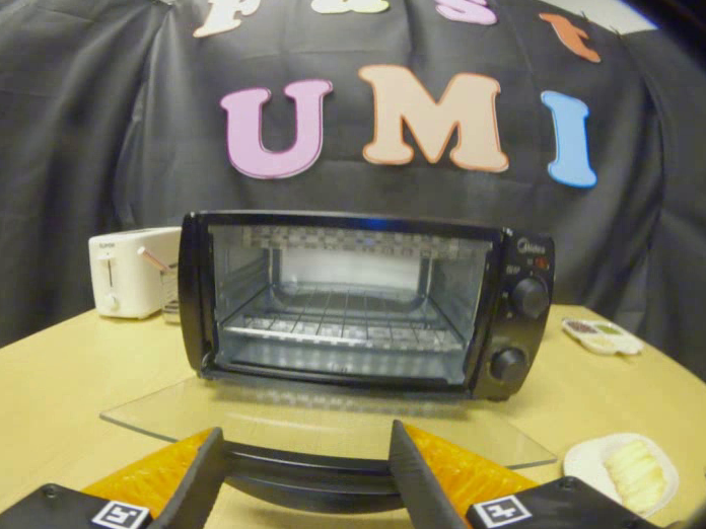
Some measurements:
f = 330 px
Can you tell how far the spot at (163, 297) is from the camera (cm)? Round it. Number only.
51
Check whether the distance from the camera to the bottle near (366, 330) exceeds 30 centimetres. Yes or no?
not visible
Where in the image do you see a toaster oven, and how far from the camera (in cm)?
(366, 302), 49 centimetres
